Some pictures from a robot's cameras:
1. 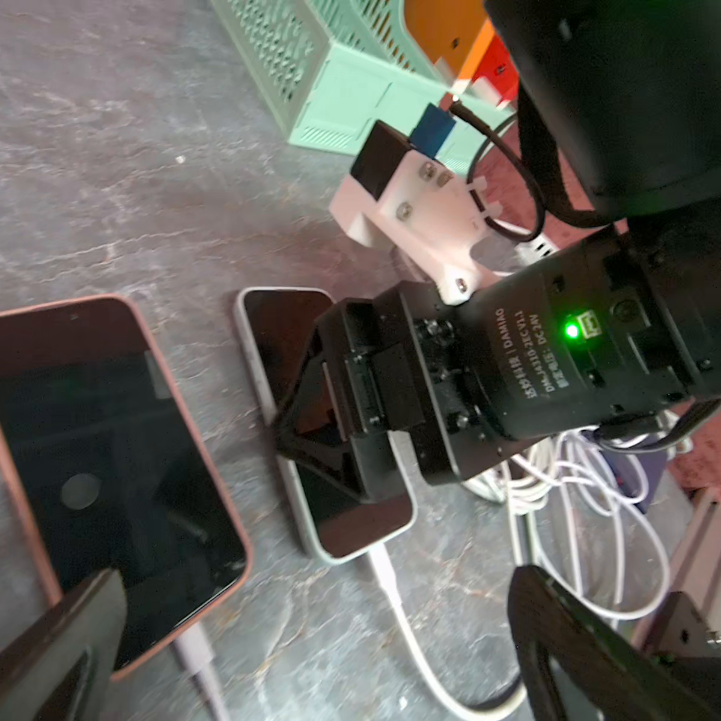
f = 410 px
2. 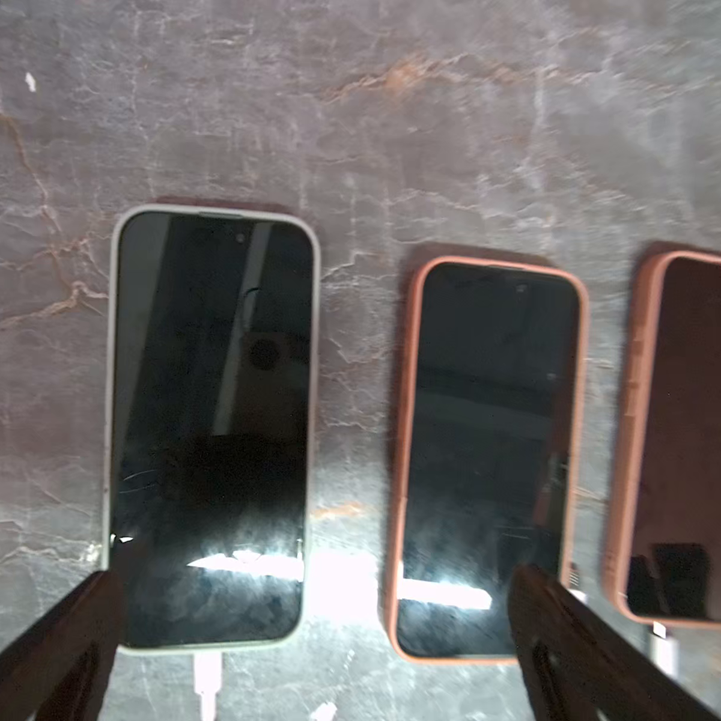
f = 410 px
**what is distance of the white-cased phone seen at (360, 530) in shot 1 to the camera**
0.224 m

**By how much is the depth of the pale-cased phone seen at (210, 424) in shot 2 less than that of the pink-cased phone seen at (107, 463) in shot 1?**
0.029 m

